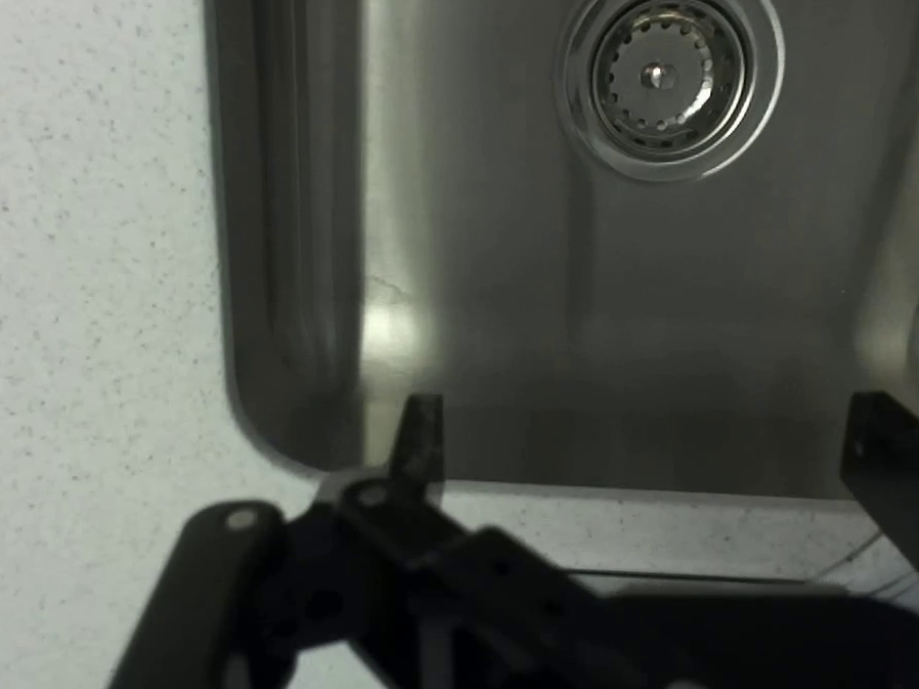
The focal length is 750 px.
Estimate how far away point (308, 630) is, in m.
0.114
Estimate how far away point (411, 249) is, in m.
0.427
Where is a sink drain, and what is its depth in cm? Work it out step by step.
Position in the image: (672, 52)
Opposite edges: (560, 70), (782, 70)
Apparent size = 782 - 560 = 222 px
Physical size ~ 11.8 cm
Distance from the camera = focal length * physical size / apparent size = 750 * 11.8 / 222 = 39.9 cm
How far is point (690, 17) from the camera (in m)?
0.394
